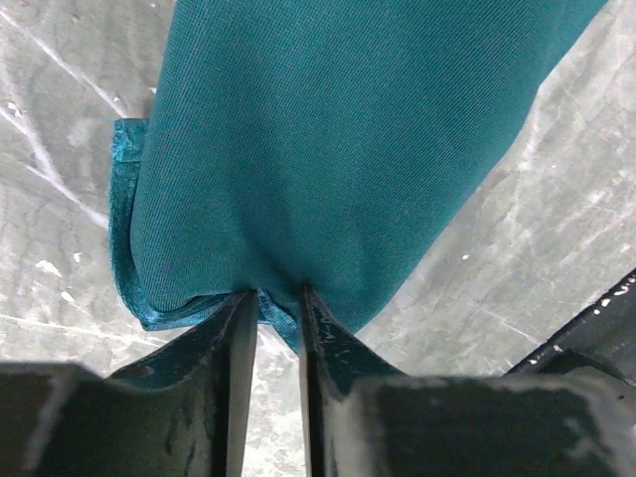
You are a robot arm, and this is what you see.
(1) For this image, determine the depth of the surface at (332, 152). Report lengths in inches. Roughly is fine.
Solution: ~5 inches
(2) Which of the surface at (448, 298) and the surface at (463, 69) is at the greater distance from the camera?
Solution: the surface at (448, 298)
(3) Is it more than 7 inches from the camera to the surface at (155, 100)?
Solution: no
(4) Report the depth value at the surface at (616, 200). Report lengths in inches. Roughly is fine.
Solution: ~7 inches
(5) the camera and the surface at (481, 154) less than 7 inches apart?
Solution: yes
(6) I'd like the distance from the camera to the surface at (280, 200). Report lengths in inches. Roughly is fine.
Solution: ~5 inches
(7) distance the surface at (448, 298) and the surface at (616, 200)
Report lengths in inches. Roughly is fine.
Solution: ~3 inches
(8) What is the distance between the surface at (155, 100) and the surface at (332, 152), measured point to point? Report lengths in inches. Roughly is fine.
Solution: ~2 inches
